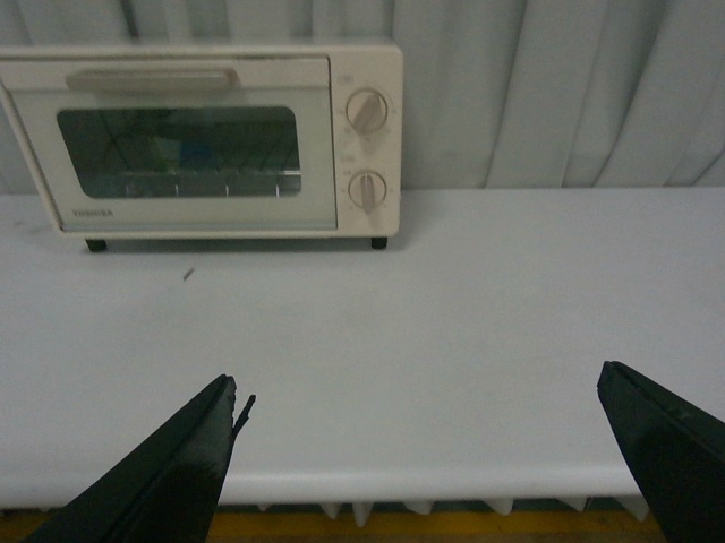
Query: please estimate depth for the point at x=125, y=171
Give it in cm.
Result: 47.5 centimetres
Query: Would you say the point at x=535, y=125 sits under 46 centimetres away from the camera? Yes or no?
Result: no
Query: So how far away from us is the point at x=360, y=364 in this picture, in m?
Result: 0.373 metres
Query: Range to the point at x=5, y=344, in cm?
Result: 40.4 centimetres
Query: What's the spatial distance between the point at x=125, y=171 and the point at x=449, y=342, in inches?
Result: 14.9 inches
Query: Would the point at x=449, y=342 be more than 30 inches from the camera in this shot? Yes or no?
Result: no
